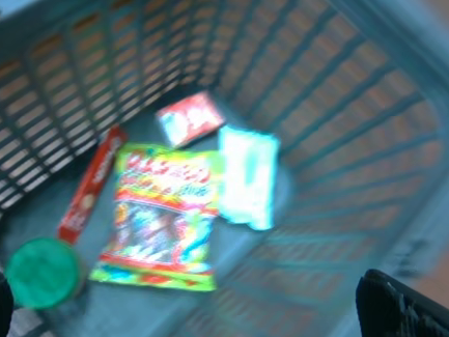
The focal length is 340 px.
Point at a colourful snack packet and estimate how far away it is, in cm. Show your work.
Position in the image: (189, 118)
Opposite edges: (180, 100), (199, 136)
Size in the image = √((199 − 180)² + (136 − 100)²) = 41 px
True size ≈ 5.5 cm
Distance = focal length × true size / size in the image = 340 × 5.5 / 41 = 45.6 cm
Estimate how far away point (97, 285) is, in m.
0.390
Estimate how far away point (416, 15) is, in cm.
24.6
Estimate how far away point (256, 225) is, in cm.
42.1
